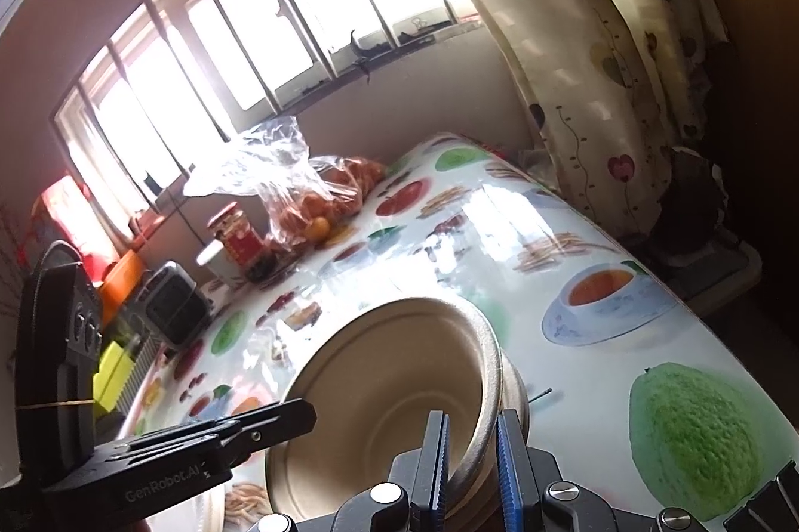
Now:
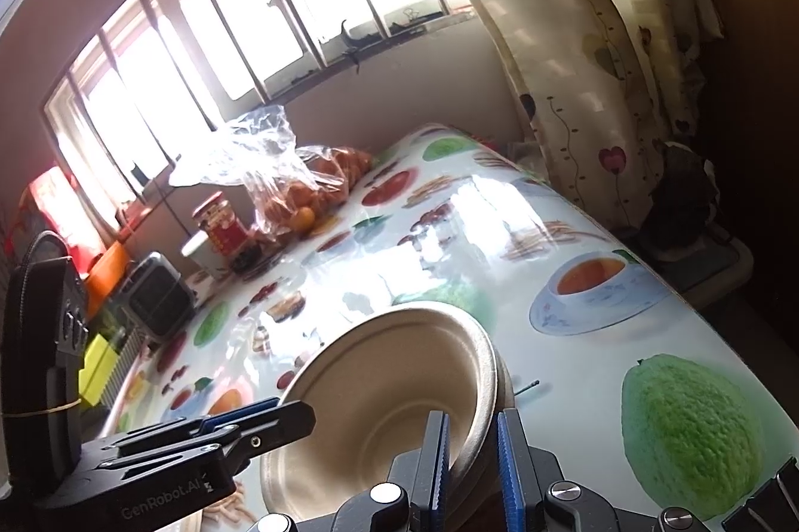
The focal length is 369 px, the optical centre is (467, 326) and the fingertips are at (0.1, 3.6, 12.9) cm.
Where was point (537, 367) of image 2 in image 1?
[550, 376]
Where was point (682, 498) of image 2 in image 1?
[686, 499]
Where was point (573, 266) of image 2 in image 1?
[584, 277]
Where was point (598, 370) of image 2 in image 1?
[607, 378]
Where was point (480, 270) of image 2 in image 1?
[494, 281]
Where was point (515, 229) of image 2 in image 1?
[528, 241]
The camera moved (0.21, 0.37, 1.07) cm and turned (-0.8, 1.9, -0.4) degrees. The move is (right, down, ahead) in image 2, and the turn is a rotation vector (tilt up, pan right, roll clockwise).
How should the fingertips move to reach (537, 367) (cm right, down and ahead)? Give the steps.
Same point in image 1: (550, 376)
Lens distortion: small
With the camera's turn undone = (550, 376) rotated by (0.8, -1.9, 0.4) degrees = (537, 371)
Shift in y = 371 - 367 = 4 px, too small to triangulate
Estimated depth: about 20.7 cm
Right of the camera = (x - centre x) * depth / focal length = (537 - 467) * 20.7 / 369 = 3.9 cm
Down from the camera = (y - centre y) * depth / focal length = (367 - 326) * 20.7 / 369 = 2.3 cm
Offset = (right, down, depth) - fingertips = (3.9, 2.3, 20.7) - (0.1, 3.6, 12.9) = (3.8, -1.3, 7.8) cm
Between the fingers? no
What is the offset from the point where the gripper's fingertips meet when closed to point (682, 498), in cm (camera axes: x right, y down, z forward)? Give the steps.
Same point in image 1: (686, 499)
Lens distortion: too large to triangulate
Estimated depth: about 13.1 cm
Right of the camera: about 9.6 cm
Down from the camera: about 7.7 cm
Offset = (right, down, depth) - fingertips = (9.6, 7.7, 13.1) - (0.1, 3.6, 12.9) = (9.5, 4.1, 0.2) cm
Between the fingers? no
